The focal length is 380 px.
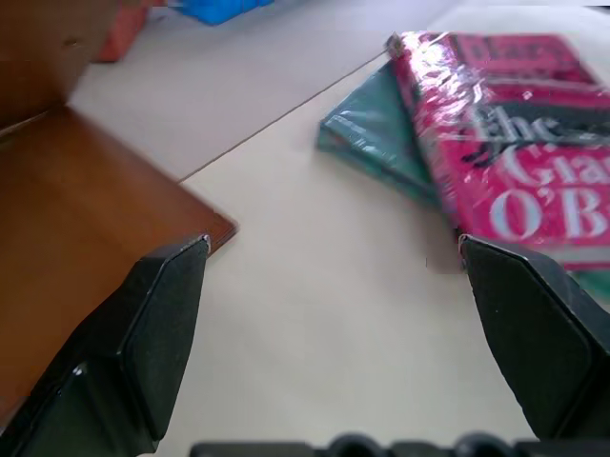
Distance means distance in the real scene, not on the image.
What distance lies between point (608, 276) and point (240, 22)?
0.46 m

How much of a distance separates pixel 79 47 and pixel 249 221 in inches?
5.62

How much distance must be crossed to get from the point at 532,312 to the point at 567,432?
2.1cm

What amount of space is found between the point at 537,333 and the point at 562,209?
0.20m

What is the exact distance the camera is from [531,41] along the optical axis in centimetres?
36.0

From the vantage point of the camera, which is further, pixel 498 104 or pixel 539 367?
pixel 498 104

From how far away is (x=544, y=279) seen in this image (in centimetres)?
7.1

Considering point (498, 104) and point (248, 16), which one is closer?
point (498, 104)

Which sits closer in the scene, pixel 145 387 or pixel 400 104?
pixel 145 387

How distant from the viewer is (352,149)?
30.2 centimetres

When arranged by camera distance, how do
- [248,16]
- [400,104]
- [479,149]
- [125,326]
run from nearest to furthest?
[125,326], [479,149], [400,104], [248,16]

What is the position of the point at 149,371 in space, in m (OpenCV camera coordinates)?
(-0.027, 0.025, 0.065)

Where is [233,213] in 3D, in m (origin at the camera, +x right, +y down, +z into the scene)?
(-0.052, -0.012, 0.270)

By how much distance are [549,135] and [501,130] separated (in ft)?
0.11

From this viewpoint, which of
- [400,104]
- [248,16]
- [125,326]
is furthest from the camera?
[248,16]

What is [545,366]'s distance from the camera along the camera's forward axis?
0.224 ft

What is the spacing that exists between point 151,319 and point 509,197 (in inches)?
9.14

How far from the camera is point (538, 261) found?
3.00 inches

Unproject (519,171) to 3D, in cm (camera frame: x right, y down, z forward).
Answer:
(14.3, -3.9, 24.8)

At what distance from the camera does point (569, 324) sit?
0.06 meters

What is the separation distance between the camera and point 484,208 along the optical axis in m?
0.23

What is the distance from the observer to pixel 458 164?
25.4 cm

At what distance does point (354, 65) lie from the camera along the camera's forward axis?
42.2cm
